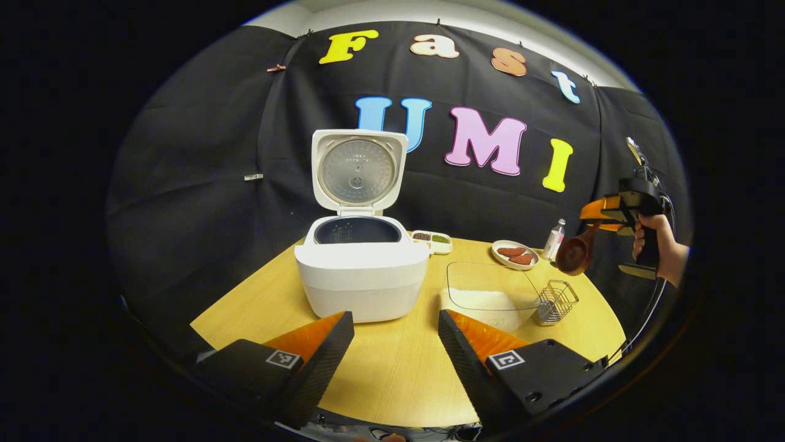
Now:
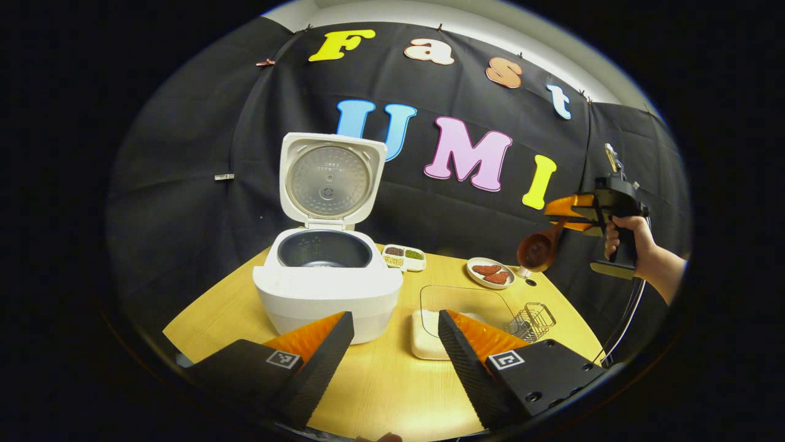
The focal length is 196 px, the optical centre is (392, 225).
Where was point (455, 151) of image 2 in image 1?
[473, 139]
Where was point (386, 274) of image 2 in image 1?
[414, 248]
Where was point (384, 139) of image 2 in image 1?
[404, 131]
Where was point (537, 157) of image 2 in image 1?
[553, 141]
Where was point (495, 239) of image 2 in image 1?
[519, 222]
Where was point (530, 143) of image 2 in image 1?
[544, 127]
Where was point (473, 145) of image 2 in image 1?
[489, 132]
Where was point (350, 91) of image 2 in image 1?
[365, 89]
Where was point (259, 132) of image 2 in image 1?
[283, 133]
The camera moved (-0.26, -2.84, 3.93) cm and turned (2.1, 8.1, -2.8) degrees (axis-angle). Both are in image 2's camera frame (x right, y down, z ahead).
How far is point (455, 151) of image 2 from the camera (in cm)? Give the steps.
Same point in image 1: (473, 139)
Lens distortion: too large to triangulate
Depth ≈ 71.0 cm
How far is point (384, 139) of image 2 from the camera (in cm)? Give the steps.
Same point in image 1: (404, 131)
Lens distortion: too large to triangulate
Depth ≈ 71.2 cm
